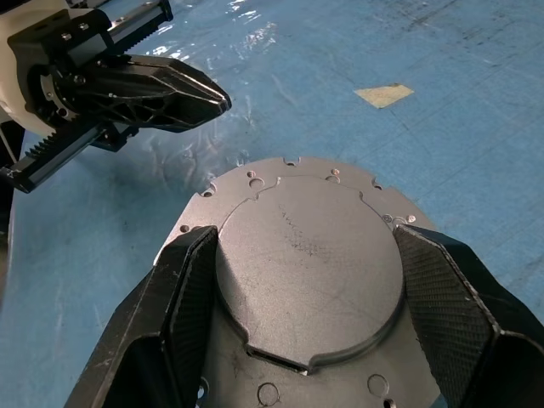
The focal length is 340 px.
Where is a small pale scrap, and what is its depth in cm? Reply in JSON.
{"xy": [380, 97], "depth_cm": 21.0}
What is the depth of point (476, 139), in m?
0.167
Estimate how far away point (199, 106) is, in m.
0.133
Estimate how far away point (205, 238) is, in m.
0.091
